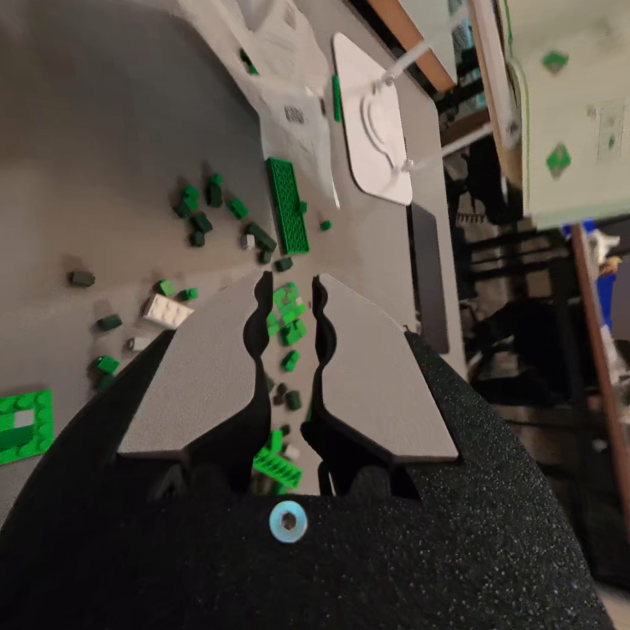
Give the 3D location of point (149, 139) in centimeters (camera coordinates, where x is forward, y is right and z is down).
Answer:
(22.3, -12.4, -13.0)

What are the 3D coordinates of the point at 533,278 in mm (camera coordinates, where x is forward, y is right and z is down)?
(3596, 2306, -398)

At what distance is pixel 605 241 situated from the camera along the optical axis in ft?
5.178

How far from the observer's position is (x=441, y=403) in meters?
0.076

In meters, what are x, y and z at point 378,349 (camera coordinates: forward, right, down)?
(0.090, 0.017, 0.009)

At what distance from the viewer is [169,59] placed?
0.789 ft

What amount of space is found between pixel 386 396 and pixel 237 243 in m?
0.230

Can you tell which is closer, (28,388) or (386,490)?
(386,490)

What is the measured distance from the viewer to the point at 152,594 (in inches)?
1.66

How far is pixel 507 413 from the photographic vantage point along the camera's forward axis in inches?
122.79

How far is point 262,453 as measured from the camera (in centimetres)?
26.3

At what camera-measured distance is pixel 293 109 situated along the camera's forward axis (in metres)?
0.180

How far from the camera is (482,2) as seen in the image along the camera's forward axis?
1.100 ft

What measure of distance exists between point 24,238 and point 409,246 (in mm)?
486

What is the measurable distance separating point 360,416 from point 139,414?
0.157 feet

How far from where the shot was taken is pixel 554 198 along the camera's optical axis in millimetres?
345

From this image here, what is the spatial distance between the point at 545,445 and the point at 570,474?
218.5 centimetres

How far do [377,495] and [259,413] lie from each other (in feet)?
0.094

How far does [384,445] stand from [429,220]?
0.588m
